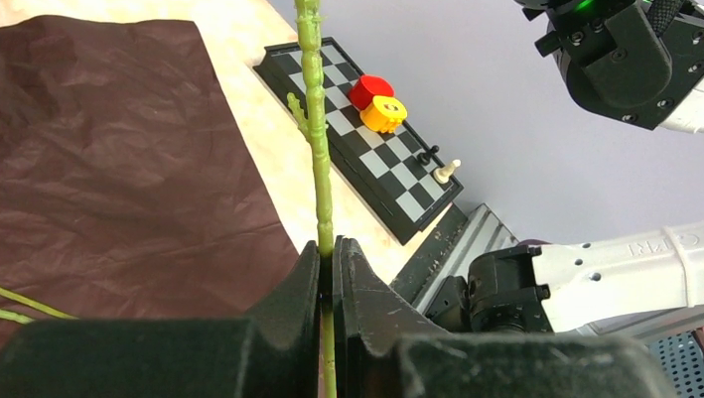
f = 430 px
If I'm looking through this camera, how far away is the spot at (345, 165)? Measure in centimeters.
The depth is 55.6 centimeters.
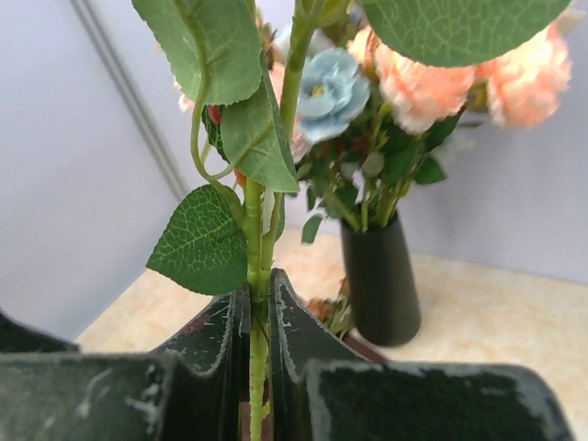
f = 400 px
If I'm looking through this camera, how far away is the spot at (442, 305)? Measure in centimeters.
The depth is 62.0 centimeters.
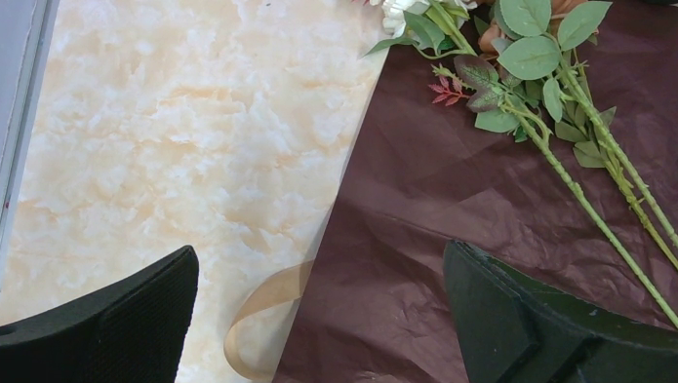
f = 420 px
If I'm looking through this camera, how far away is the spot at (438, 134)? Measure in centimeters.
The depth is 36.4 centimeters.
